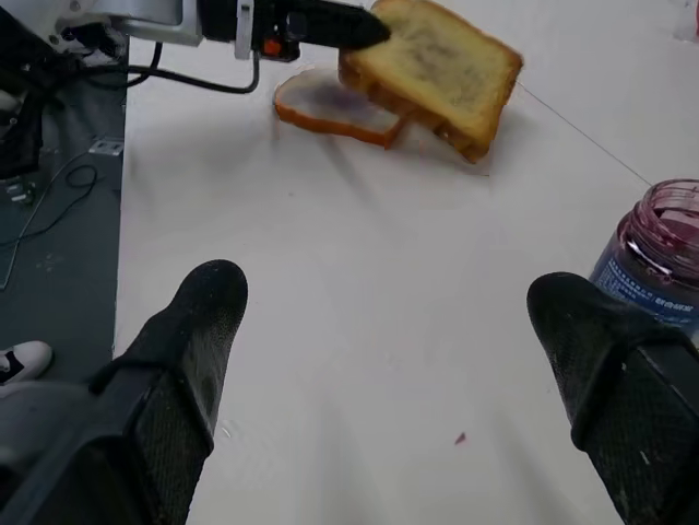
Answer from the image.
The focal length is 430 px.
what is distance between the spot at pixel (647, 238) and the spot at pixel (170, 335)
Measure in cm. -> About 21.0 centimeters apart.
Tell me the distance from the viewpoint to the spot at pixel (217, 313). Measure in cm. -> Maybe 8.5 centimeters.
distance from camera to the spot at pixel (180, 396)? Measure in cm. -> It's roughly 6.8 centimeters from the lens.
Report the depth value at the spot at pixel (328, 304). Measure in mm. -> Around 258 millimeters.
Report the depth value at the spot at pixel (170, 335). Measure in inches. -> Maybe 2.8 inches.
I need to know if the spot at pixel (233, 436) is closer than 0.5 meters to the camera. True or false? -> true
